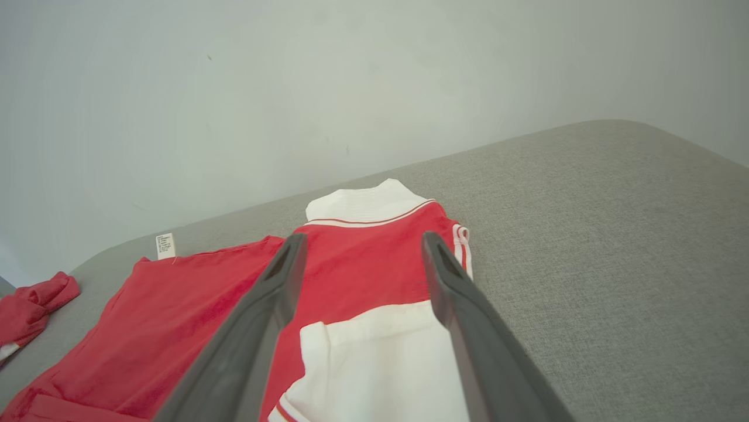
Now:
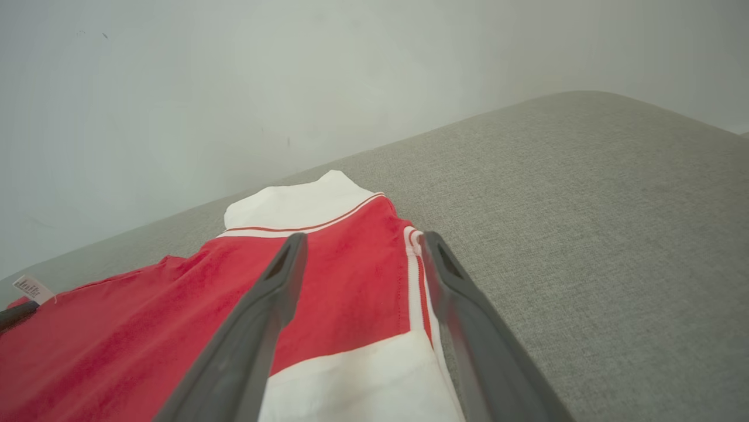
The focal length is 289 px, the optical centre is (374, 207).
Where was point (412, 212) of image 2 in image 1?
[457, 216]
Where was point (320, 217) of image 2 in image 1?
[384, 214]
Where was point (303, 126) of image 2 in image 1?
[362, 138]
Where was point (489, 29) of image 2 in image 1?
[533, 60]
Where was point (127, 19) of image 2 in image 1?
[229, 47]
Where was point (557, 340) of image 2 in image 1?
[557, 307]
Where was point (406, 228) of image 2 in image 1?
[454, 225]
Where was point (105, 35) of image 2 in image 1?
[211, 58]
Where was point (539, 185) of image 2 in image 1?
[561, 201]
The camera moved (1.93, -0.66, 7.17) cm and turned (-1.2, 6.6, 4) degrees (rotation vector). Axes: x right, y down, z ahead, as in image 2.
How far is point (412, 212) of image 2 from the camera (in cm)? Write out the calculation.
Match in image 1: (457, 216)
Lens distortion: small
Corrected for the turn = (457, 216) rotated by (1.2, -6.6, -4) degrees = (422, 205)
Shift in x = 422 − 412 = 10 px
Pixels from centre = 422 − 374 = 48 px
Depth = (focal length × move right − pixels from centre × move ahead) ÷ shift = (289 × 1.93 − 48 × 7.17) ÷ 10 = (557.77 − 344.16) ÷ 10 = 213.61 ÷ 10 = 21.4 cm
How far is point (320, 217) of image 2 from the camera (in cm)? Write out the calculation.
Match in image 1: (384, 214)
Lens distortion: small
Corrected for the turn = (384, 214) rotated by (1.2, -6.6, -4) degrees = (351, 208)
Shift in x = 351 − 320 = 31 px
Pixels from centre = 351 − 374 = -23 px
Depth = (focal length × move right − pixels from centre × move ahead) ÷ shift = (289 × 1.93 − (-23) × 7.17) ÷ 31 = (557.77 − (-164.91)) ÷ 31 = 722.68 ÷ 31 = 23.3 cm
